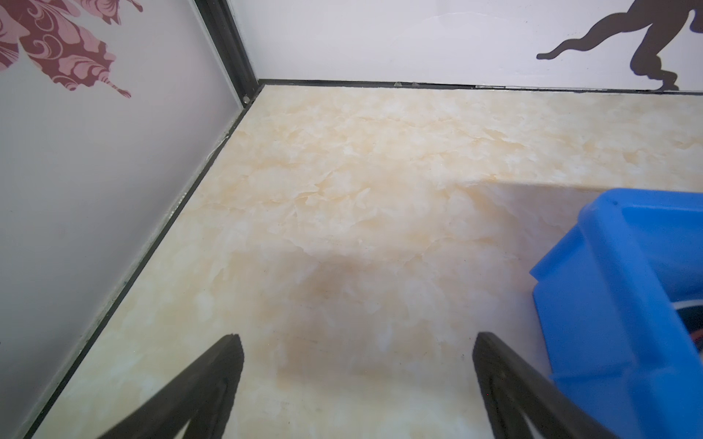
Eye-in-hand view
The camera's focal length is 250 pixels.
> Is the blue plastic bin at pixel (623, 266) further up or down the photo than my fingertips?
up
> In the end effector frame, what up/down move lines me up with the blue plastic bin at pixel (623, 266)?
up by 2.0 cm
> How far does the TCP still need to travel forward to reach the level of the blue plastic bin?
2.2 cm
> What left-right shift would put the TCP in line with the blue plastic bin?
right by 11.7 cm
